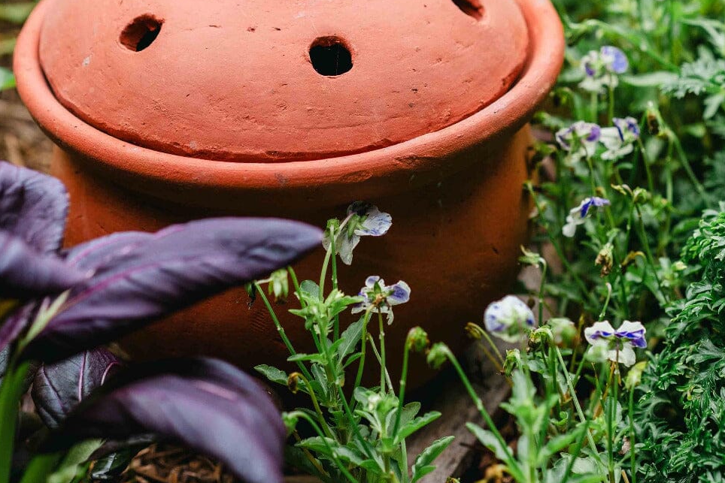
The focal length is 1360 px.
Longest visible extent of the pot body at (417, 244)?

23.7 cm

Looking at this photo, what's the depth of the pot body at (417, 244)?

70.5 cm

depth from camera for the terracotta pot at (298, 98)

68.1 cm

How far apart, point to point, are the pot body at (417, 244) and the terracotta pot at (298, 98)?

10.1 cm

